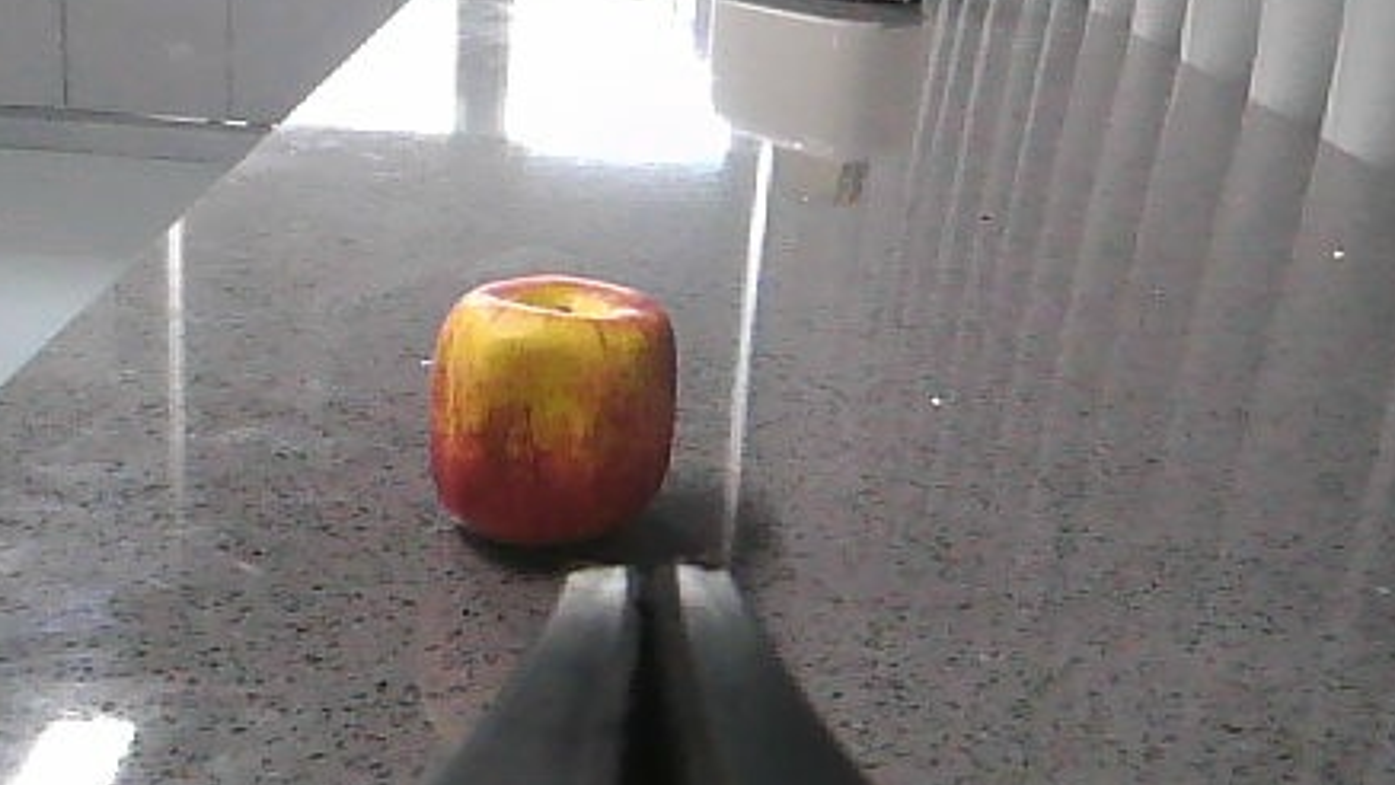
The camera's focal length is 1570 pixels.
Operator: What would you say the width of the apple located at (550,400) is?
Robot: Approx. 2.5 inches.
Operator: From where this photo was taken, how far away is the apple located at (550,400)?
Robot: Approx. 15.9 inches.
